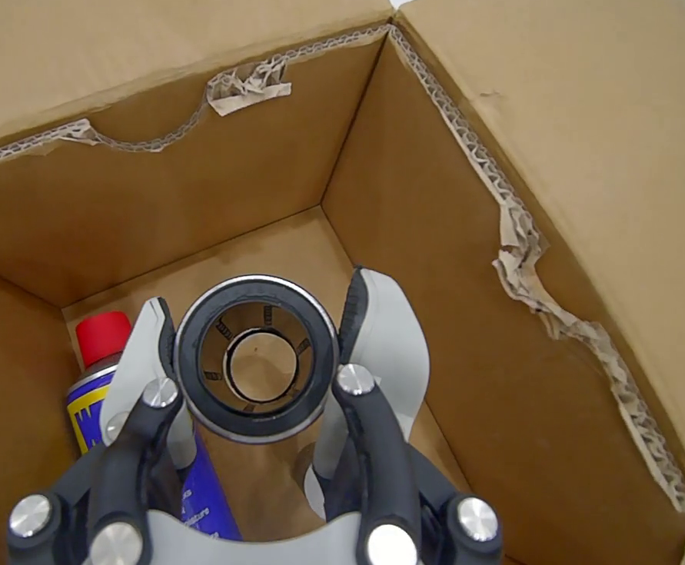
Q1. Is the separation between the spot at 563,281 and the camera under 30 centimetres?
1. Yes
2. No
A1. 1. Yes

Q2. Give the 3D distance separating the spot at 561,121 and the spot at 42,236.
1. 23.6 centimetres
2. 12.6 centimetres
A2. 1. 23.6 centimetres

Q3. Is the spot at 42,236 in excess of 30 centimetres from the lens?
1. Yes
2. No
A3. 2. No

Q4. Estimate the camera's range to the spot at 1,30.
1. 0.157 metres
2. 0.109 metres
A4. 2. 0.109 metres

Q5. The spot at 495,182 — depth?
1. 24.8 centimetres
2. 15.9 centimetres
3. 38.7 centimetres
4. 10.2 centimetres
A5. 2. 15.9 centimetres

